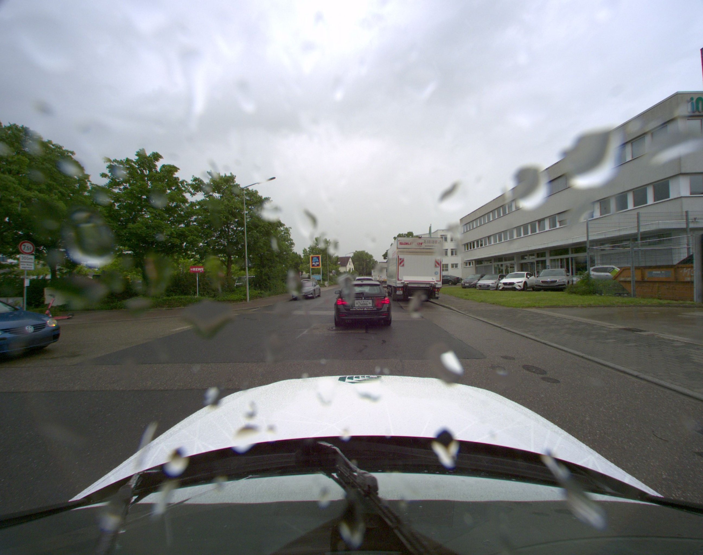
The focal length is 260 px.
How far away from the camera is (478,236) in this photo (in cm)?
4505

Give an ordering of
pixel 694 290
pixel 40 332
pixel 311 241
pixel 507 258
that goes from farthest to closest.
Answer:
pixel 311 241 > pixel 507 258 > pixel 694 290 > pixel 40 332

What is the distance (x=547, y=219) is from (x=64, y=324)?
36734 mm

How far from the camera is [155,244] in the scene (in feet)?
54.4

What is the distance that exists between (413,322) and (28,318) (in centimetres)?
958

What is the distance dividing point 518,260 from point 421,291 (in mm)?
26477

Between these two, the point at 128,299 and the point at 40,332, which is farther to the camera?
the point at 128,299

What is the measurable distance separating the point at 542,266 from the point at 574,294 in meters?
25.4

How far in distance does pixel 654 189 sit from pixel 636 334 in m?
20.3

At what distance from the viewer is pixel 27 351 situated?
5683 millimetres

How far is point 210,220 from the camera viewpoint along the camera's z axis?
18232 mm

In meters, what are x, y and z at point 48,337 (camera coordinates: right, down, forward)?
(-6.94, 1.38, 5.94)

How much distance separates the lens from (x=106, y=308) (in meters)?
15.3

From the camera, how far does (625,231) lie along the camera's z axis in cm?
1844

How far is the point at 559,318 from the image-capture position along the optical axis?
27.5 ft

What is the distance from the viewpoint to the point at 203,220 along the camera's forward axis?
1790cm

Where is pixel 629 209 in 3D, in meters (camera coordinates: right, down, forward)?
(20.65, -4.96, 19.87)

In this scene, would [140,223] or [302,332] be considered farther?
[140,223]

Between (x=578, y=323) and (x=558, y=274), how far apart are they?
1235cm

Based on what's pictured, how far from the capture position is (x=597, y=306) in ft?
32.9

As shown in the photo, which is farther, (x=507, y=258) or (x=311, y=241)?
(x=311, y=241)

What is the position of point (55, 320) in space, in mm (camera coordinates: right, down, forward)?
(-7192, 1052, 6293)

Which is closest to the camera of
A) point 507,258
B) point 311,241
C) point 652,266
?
point 652,266
